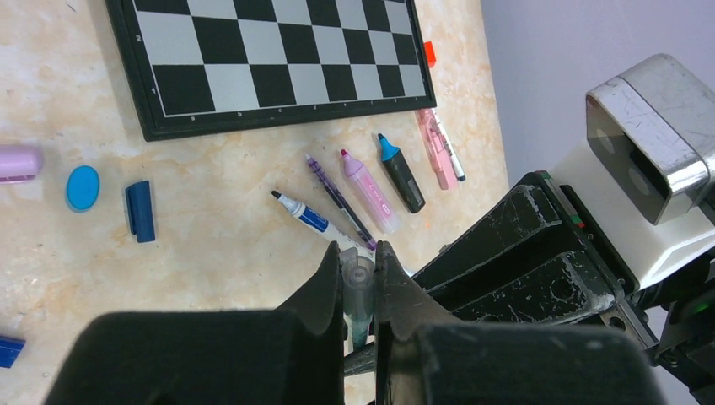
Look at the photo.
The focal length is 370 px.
[request] Which is the closer of the two, the point at x=247, y=175 or the point at x=408, y=122?
(A) the point at x=247, y=175 (B) the point at x=408, y=122
[reply] A
[request] Who's closer to the camera, the point at x=567, y=287 or the point at x=676, y=293?
(A) the point at x=567, y=287 (B) the point at x=676, y=293
[reply] A
[request] Depth of the point at x=647, y=214 from the viewer?
(A) 48.5 centimeters (B) 12.3 centimeters (C) 19.4 centimeters (D) 30.7 centimeters
[reply] B
[request] The point at x=122, y=118 is how far from the point at x=647, y=214?
(A) 48.1 centimeters (B) 29.8 centimeters
[reply] B
